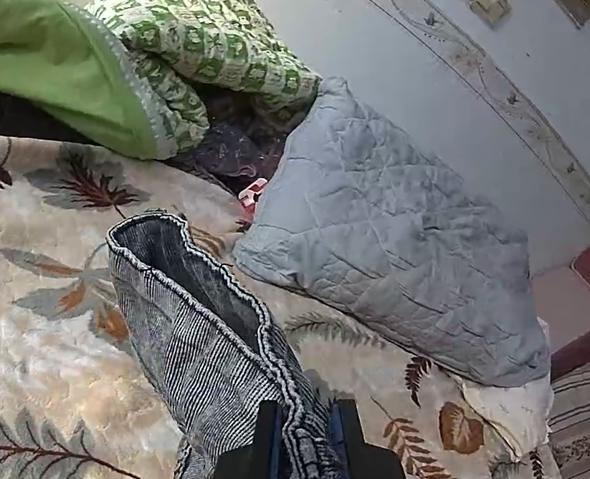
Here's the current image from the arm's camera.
### Guess how far point (348, 308) is from the lens. Use cm. Leave out the unit.
67.0

### Guess how far point (167, 150) is from the lens. Use cm. Leave out the unit.
59.9

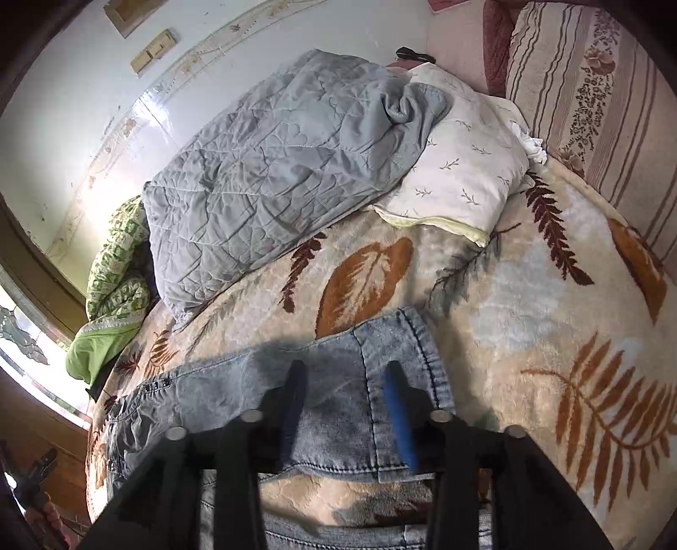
### Guess how far point (153, 223) is from the lens. Use cm. Leave out the unit.
46.0

### Guess how far point (557, 299) is from the lens. Use cm. Leave out the unit.
17.9

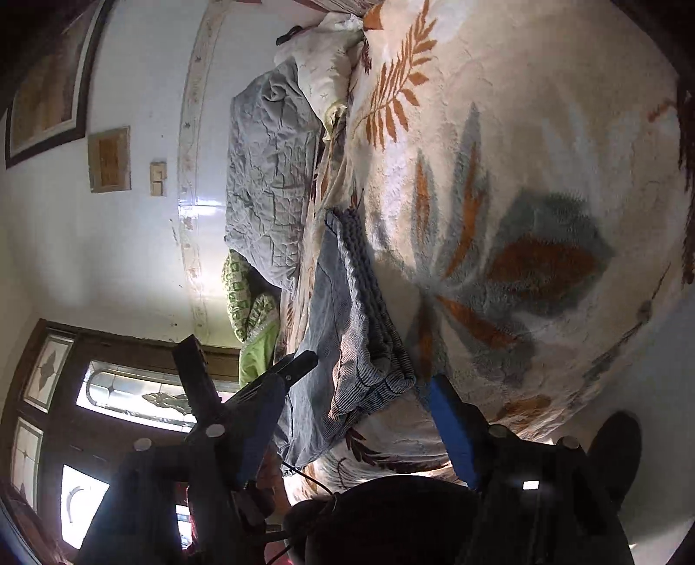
### Guess how far point (179, 407) is from the lens. Use cm. Leave out the unit.
119.6

### Guess how far point (541, 118) is from the lens. Use cm. Leave out the unit.
6.6

